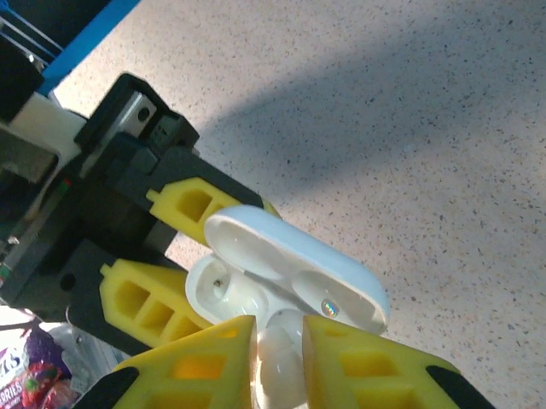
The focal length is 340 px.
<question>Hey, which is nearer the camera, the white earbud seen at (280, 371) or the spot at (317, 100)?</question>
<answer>The white earbud seen at (280, 371).</answer>
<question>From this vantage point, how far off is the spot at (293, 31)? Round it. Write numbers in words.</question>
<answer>Forty centimetres.</answer>
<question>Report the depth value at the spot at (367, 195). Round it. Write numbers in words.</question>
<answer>Thirty-two centimetres.</answer>
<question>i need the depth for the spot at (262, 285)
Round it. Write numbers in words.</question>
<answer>Eleven centimetres.</answer>
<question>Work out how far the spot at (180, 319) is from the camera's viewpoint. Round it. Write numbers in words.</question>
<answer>Twelve centimetres.</answer>
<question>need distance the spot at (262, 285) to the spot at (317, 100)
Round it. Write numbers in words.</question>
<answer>Thirty centimetres.</answer>
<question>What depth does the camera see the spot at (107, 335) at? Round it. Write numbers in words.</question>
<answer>Twelve centimetres.</answer>
